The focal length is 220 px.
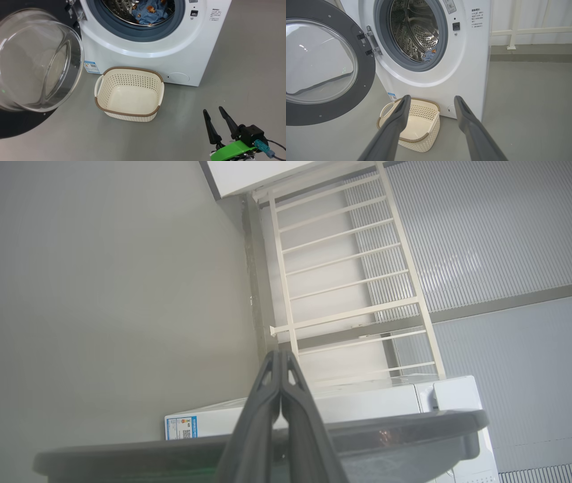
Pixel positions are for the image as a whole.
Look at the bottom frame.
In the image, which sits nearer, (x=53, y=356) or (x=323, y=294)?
(x=53, y=356)

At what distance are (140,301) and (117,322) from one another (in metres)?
0.092

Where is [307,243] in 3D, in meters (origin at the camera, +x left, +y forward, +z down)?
(-0.123, 1.252, -0.422)

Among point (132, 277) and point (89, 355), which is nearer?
point (89, 355)

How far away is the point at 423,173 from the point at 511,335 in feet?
3.209

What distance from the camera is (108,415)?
0.464 metres

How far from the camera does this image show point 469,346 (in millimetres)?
1045

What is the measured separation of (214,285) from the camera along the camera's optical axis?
933 mm

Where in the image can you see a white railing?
[348, 314]

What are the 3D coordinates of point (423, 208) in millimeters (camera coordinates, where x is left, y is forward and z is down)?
(-760, 1175, -602)

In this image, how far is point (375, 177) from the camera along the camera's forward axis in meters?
1.218

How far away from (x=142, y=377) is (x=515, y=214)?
1.828 metres

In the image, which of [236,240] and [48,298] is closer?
[48,298]

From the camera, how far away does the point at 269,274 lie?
51.94 inches

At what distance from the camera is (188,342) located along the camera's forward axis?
2.387ft

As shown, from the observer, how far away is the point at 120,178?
0.610m

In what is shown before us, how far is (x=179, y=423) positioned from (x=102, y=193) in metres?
0.647

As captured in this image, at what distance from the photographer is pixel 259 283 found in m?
1.189
